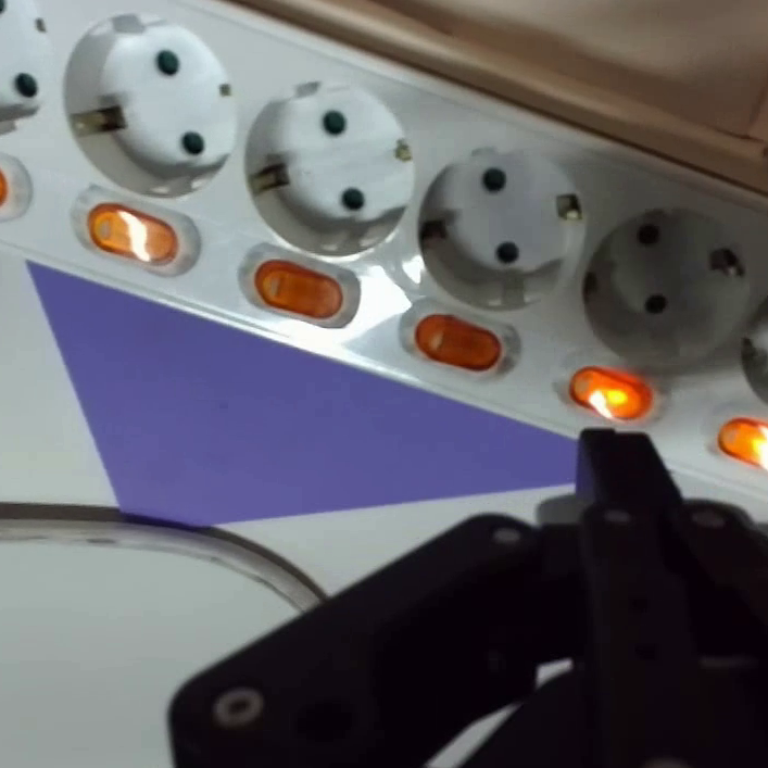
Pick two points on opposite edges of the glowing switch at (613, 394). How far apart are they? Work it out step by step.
Real size ~ 2.3 cm
Endpoints: (570, 380), (654, 408)
Size in pixels = sqrt((654 - 570)**2 + (408 - 380)**2) = 89 px
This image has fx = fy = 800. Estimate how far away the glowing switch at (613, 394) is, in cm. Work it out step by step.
Distance from the camera = focal length * real size / size in pixels = 800 * 2.3 / 89 = 20.7 cm
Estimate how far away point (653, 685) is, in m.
0.08
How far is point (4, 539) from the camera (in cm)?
27.4
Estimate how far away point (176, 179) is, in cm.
19.6
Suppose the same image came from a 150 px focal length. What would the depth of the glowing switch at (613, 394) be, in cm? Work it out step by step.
Distance from the camera = focal length * real size / size in pixels = 150 * 2.3 / 89 = 3.9 cm
